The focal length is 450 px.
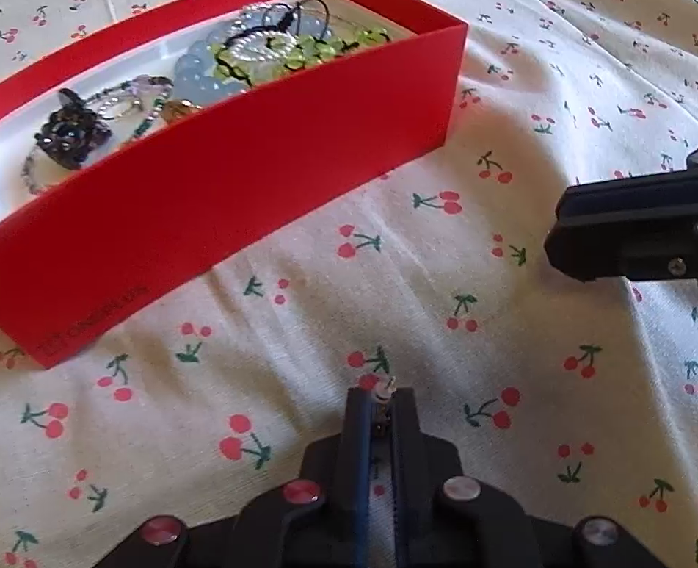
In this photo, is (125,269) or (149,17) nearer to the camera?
(125,269)

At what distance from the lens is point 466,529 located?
0.07 metres

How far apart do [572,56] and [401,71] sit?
6.36 inches

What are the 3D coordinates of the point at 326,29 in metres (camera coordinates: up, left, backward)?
(0.099, 0.010, -0.158)

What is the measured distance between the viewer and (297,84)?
4.49 inches

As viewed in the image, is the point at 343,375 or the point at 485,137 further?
the point at 485,137

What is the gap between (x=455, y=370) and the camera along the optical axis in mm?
129

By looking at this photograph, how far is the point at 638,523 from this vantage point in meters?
0.10

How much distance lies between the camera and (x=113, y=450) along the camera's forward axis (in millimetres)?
111

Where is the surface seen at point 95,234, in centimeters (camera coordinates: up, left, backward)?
(1.3, 6.7, -10.5)

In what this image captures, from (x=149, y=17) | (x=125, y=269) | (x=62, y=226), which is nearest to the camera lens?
(x=62, y=226)

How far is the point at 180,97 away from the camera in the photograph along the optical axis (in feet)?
0.43

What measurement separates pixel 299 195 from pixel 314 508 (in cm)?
10.2

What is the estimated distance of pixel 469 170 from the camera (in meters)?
0.17

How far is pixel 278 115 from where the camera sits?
0.12 metres

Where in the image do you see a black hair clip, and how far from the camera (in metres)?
[69, 136], 0.116 metres

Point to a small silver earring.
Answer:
(383, 396)

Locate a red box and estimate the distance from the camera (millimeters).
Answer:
(222,193), 126 millimeters

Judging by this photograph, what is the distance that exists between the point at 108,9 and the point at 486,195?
0.962 ft

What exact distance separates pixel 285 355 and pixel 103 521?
0.07m
